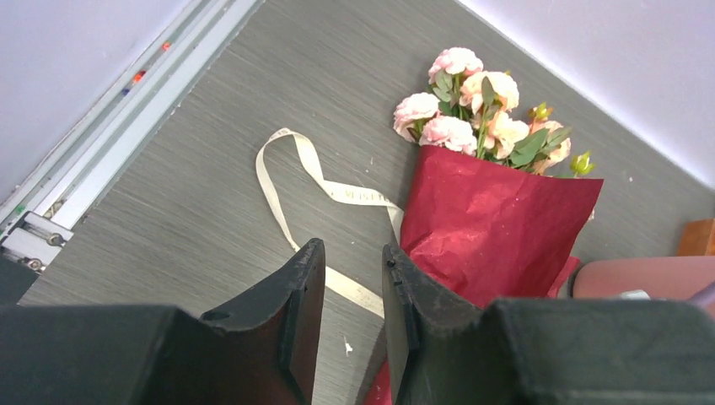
If I'm looking through this camera, how far away is pixel [446, 142] in cm? Answer: approx. 47.9 centimeters
Estimate, in the real 3D scene, the distance from pixel [446, 142] to pixel [230, 22]. Use cm. Answer: approx. 33.7 centimeters
From the camera, how far is pixel [316, 104] in cm? Answer: approx. 50.3 centimeters
Let me check the distance from pixel [491, 92] to pixel [156, 289]. Use cm. Answer: approx. 46.9 centimeters
how far is pixel [88, 147] from pixel [430, 270] in real life
Use cm. Answer: approx. 43.3 centimeters
Checking: how far is pixel [156, 289] from my camera right now in cm? Answer: approx. 38.6 centimeters
